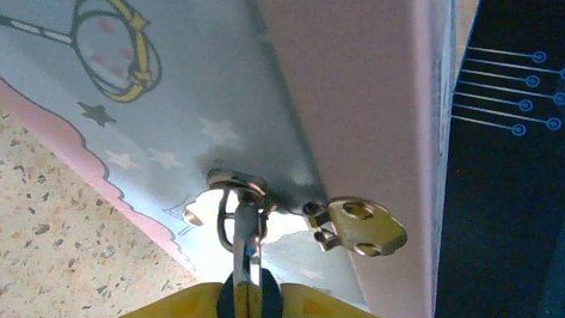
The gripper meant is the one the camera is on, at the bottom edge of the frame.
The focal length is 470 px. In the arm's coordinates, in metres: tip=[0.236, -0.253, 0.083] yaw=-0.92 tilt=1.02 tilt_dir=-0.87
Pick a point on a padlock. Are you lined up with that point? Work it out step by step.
Padlock: at (245, 219)
Spot straight below the gripper: (29, 205)
Error right in the image: about 0.004 m
Error up in the image: about 0.018 m (measured in the arm's xy plane; from this camera angle, the point appears below the landing spot)
Image right, in the arm's axes = (cos(yaw), sin(yaw)) = (cos(-0.92), sin(-0.92)) = (0.606, -0.796)
Image up, in the arm's axes = (-sin(yaw), cos(yaw)) = (0.796, 0.606)
Move = error right * image right + error up * image up = 0.004 * (0.606, -0.796) + 0.018 * (0.796, 0.606) = (0.017, 0.008) m
Goal = tip + move = (0.236, -0.253) + (0.017, 0.008) = (0.253, -0.245) m
Distance to move = sqrt(0.017^2 + 0.008^2) = 0.019 m
Lined up (within 0.02 m)? 0.019 < 0.02, so yes
